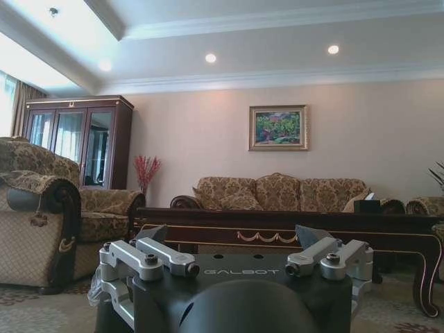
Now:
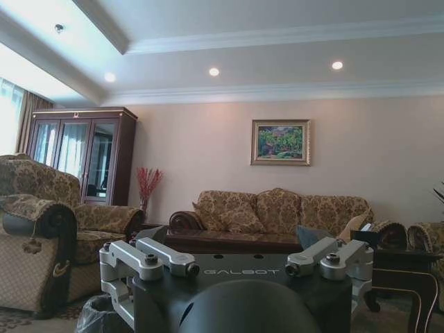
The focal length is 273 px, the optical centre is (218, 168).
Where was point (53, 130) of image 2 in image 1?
[48, 120]
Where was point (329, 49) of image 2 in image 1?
[325, 32]
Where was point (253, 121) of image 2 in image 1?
[250, 107]
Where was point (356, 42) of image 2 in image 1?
[352, 25]
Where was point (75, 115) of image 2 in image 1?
[71, 104]
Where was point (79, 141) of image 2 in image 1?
[75, 131]
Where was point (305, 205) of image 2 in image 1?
[304, 188]
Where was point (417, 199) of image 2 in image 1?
[413, 180]
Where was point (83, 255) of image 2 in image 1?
[88, 232]
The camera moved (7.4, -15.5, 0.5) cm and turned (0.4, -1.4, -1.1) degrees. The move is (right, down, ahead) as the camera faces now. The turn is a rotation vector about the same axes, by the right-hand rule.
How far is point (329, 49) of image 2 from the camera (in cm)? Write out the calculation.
In image 1: (325, 32)
Lens distortion: small
Without the rotation = (325, 32) rotated by (-0.4, 1.4, 1.1) degrees = (335, 35)
Shift in y = 35 - 49 = -14 px
Pixels from centre = 35 - 168 = -133 px
Depth = (focal length * move down - pixels from centre * move ahead) / shift = (273 * (-15.5) - (-133) * 0.5) / (-14) = (-4231.5 - (-66.5)) / (-14) = -4165 / (-14) = 297.5 cm
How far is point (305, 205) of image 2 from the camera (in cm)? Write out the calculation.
In image 1: (304, 188)
Lens distortion: small
Without the rotation = (304, 188) rotated by (-0.4, 1.4, 1.1) degrees = (311, 192)
Shift in y = 192 - 205 = -13 px
Pixels from centre = 192 - 168 = 24 px
Depth = (focal length * move down - pixels from centre * move ahead) / shift = (273 * (-15.5) - 24 * 0.5) / (-13) = (-4231.5 - 12) / (-13) = -4243.5 / (-13) = 326.4 cm
